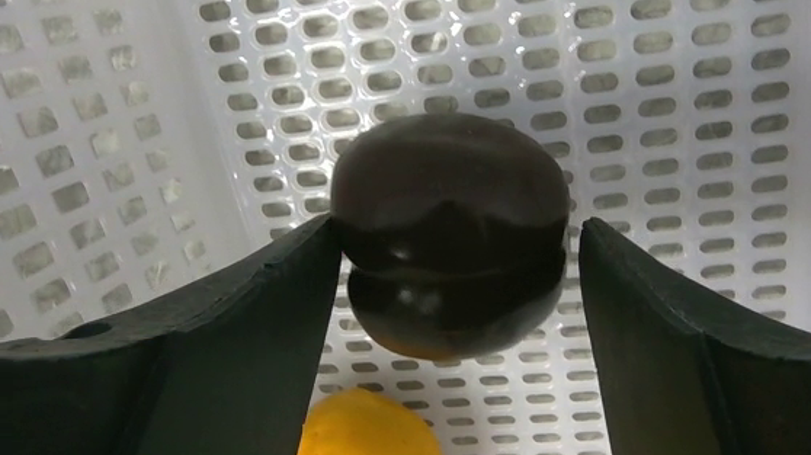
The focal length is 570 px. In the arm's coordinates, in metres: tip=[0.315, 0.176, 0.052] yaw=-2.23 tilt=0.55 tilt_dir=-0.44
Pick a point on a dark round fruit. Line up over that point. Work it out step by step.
Dark round fruit: pixel (451, 202)
Where the gripper would land: (455, 230)
Error right in the picture ≈ 0.001 m
Error up in the picture ≈ 0.015 m
Picture right, in the arm's axes = (cos(yaw), sin(yaw)) = (cos(-2.23), sin(-2.23)) = (-0.612, -0.790)
Picture up, in the arm's axes = (-sin(yaw), cos(yaw)) = (0.790, -0.612)
Move = error right × picture right + error up × picture up = 0.001 × (-0.612, -0.790) + 0.015 × (0.790, -0.612) = (0.011, -0.010) m
Target = tip + move = (0.315, 0.176) + (0.011, -0.010) = (0.326, 0.166) m
Length of the move = √(0.011² + (-0.010)²) = 0.015 m
Lined up before moving (within 0.02 m)? 0.015 < 0.02, so yes
